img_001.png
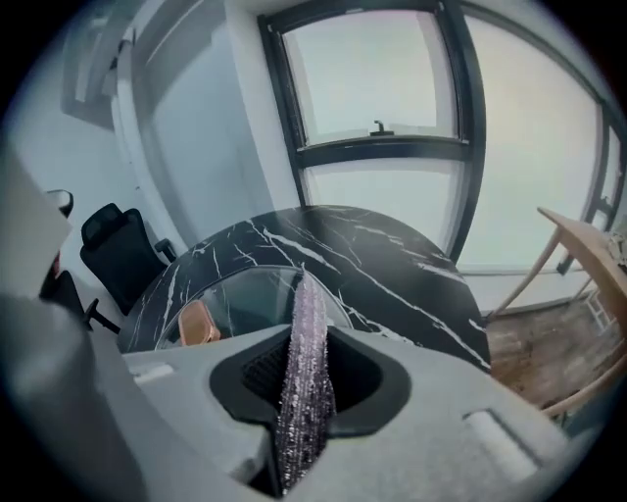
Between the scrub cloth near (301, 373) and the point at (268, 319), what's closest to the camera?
the scrub cloth near (301, 373)
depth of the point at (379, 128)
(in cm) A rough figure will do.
55 centimetres
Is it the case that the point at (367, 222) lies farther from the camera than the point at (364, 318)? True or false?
true
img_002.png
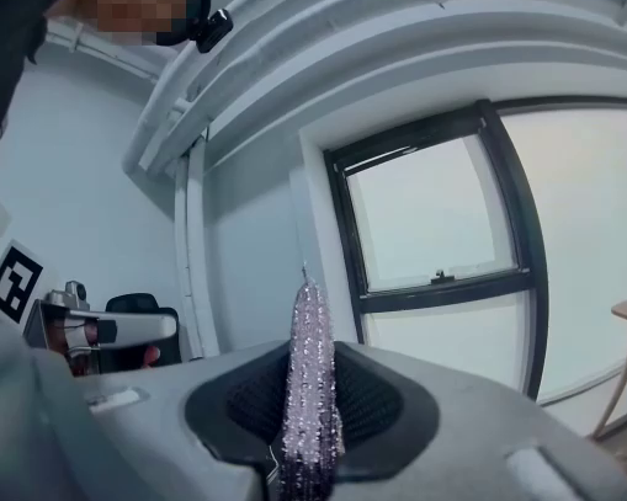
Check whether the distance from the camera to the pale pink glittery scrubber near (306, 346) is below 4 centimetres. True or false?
false
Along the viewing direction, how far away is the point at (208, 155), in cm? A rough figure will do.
114 centimetres
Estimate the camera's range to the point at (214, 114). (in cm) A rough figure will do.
74 centimetres
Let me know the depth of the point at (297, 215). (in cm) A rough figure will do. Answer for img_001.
50 centimetres
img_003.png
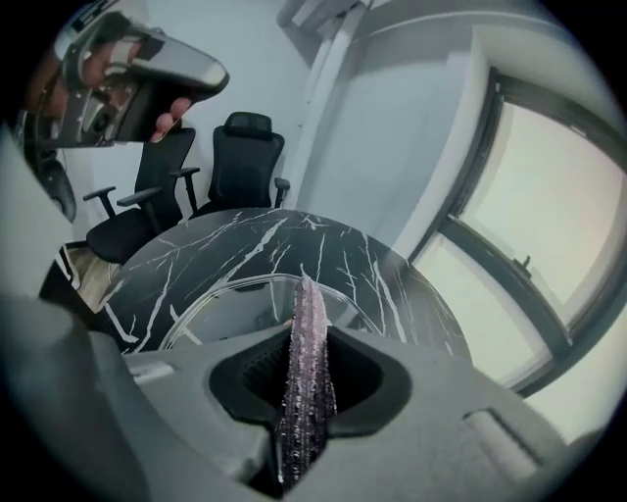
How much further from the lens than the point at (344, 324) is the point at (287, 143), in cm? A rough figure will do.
75 centimetres
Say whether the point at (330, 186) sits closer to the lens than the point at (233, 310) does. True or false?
false
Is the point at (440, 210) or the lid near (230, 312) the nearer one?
the lid near (230, 312)
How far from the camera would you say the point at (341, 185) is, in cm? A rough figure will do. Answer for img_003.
80 centimetres
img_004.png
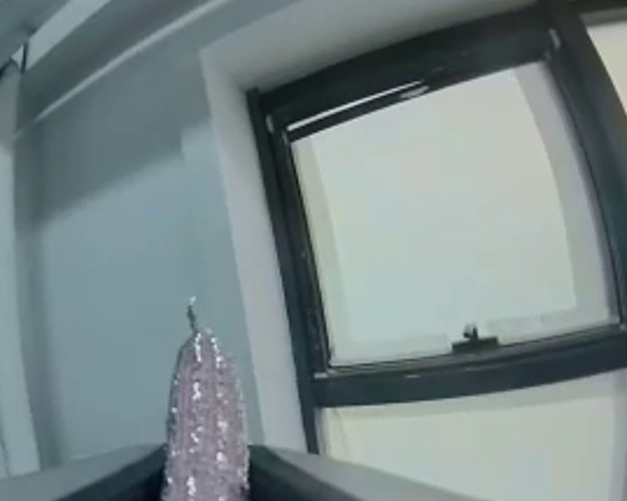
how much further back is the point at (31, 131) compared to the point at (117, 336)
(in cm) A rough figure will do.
18 centimetres
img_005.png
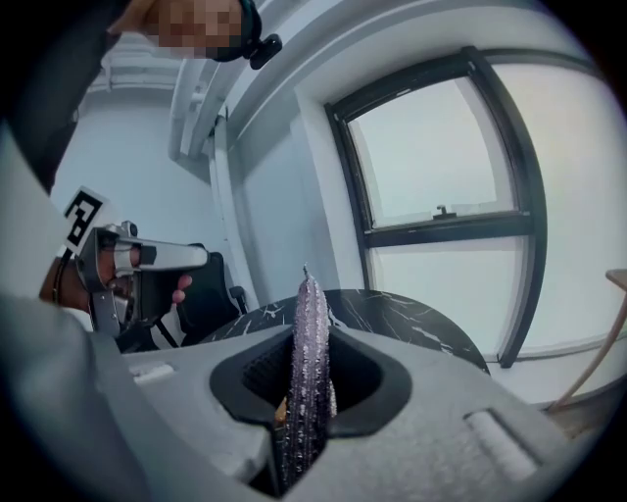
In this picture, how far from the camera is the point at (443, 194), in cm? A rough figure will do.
57 centimetres
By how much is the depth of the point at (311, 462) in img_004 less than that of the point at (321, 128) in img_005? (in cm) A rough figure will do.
59 centimetres
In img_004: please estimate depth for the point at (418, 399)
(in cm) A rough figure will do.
89 centimetres
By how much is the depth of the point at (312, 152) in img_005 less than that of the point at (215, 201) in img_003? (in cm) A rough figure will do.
39 centimetres
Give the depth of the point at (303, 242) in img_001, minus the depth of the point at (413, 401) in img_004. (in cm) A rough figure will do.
-55 centimetres
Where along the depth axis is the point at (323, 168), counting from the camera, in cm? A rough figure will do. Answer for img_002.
98 centimetres
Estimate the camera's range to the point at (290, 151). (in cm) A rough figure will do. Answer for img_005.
68 centimetres
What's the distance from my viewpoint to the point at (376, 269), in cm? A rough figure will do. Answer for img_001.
22 centimetres
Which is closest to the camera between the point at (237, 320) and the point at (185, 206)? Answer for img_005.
the point at (237, 320)
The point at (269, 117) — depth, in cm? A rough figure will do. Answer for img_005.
72 centimetres
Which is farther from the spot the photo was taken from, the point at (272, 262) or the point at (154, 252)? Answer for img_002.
the point at (154, 252)
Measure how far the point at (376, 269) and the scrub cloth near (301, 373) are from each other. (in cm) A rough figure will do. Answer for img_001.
19 centimetres
